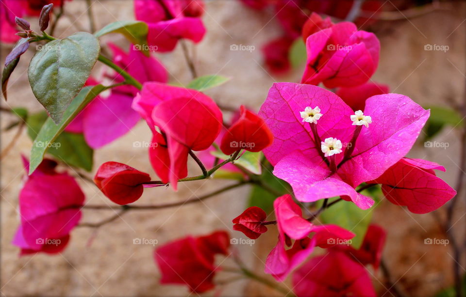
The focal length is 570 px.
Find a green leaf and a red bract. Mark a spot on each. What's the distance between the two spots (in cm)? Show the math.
Green leaf: at (62, 70), depth ≈ 18.0 cm
Red bract: at (177, 126), depth ≈ 16.4 cm
Offset in the image plane ≈ 4.2 cm
Depth offset = 18.0 - 16.4 = 1.6 cm
Straight-line distance = √(offset in the image plane² + depth offset²) = √(4.2² + 1.6²) = 4.5 cm
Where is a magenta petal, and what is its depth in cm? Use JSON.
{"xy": [316, 180], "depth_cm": 17.5}
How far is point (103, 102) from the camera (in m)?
0.257
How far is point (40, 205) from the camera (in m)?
0.244
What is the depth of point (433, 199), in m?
0.183
